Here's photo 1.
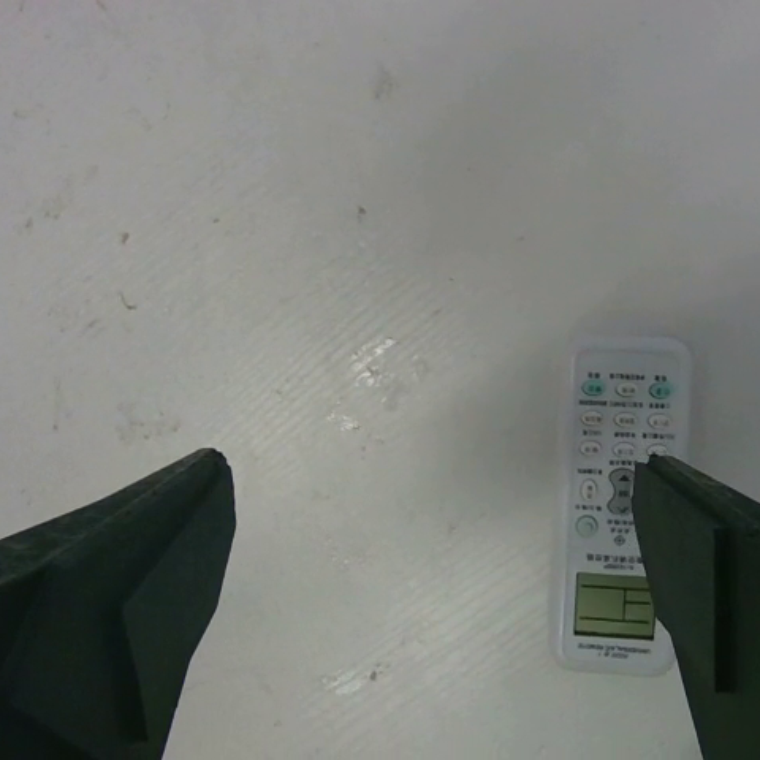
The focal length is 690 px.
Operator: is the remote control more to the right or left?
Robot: right
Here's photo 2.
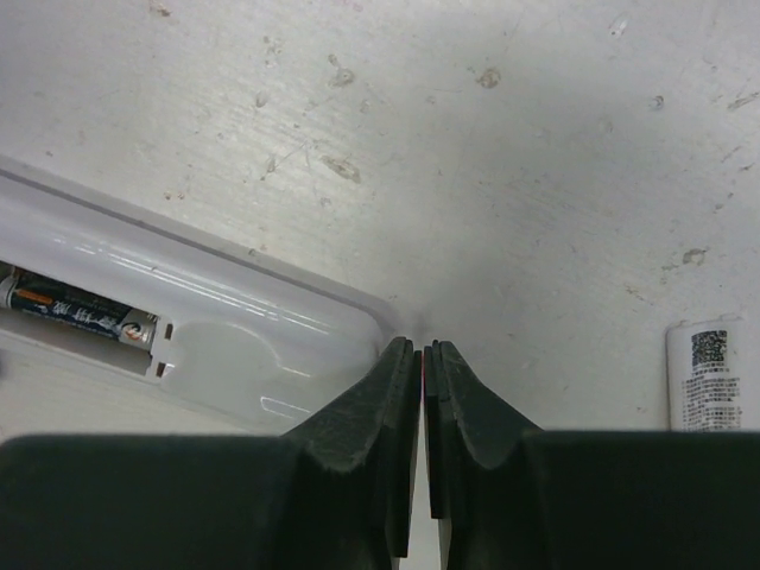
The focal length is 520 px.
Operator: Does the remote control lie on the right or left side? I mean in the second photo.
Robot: left
